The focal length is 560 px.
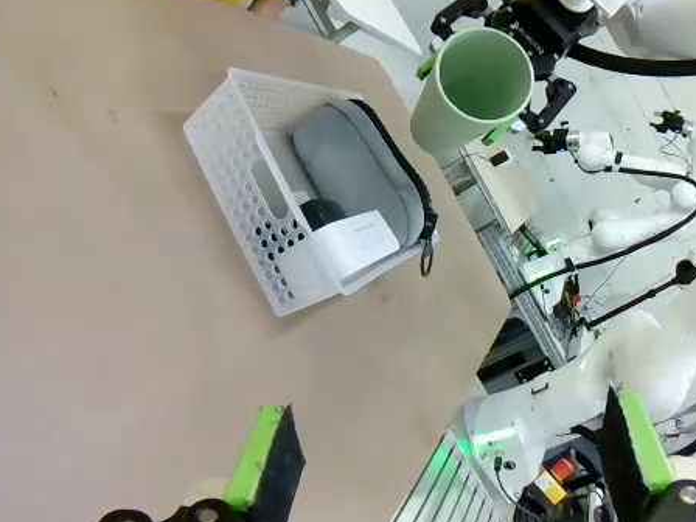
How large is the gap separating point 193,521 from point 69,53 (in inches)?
16.41

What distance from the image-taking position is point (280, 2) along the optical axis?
76.5 centimetres

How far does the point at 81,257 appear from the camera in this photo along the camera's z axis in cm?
33.9

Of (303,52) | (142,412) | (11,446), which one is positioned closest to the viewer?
(11,446)

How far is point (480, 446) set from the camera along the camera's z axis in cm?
94.9

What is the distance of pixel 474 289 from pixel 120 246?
27.54 inches

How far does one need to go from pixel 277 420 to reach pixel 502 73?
1.396 ft

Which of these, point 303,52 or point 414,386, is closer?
point 414,386

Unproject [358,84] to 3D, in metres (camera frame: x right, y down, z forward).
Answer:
(0.014, -0.303, 0.941)

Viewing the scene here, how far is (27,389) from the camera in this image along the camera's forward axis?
0.879 feet

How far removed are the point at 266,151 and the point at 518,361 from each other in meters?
2.067

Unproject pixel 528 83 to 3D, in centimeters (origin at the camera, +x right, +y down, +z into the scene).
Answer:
(15.2, -15.2, 44.7)

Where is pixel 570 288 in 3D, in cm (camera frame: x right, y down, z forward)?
(103.2, 13.2, 248.0)

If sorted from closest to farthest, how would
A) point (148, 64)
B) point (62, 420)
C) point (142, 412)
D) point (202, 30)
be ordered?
1. point (62, 420)
2. point (142, 412)
3. point (148, 64)
4. point (202, 30)

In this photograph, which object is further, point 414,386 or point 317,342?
point 414,386

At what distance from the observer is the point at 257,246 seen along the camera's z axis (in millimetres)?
472

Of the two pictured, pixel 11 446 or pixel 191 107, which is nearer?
pixel 11 446

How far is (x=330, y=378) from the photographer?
50.3cm

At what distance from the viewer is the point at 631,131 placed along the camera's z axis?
3.037m

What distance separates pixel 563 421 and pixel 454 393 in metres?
0.343

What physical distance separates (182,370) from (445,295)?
52.1cm

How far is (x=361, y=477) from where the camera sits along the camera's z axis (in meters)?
0.467

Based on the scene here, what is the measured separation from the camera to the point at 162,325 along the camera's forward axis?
373 mm
